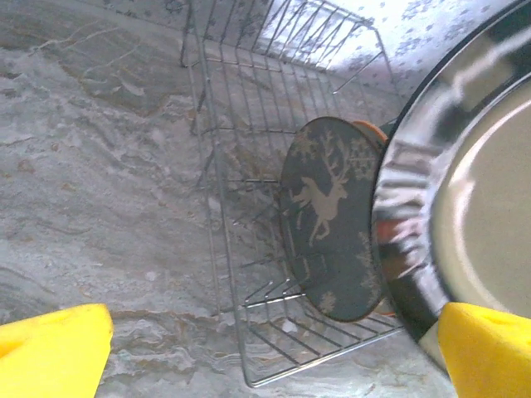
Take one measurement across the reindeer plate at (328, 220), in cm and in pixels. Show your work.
True size ≈ 21.3 cm
Edge pixels: (327, 117), (331, 318)
Apparent size = √((331 − 327)² + (318 − 117)²) = 201 px
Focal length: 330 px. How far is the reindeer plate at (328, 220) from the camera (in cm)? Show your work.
Depth = focal length × true size / apparent size = 330 × 21.3 / 201 = 35.0 cm
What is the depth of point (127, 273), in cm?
34.0
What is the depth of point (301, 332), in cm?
41.4
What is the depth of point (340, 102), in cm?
60.7
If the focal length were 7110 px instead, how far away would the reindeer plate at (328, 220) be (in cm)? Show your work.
Depth = focal length × true size / apparent size = 7110 × 21.3 / 201 = 753.4 cm
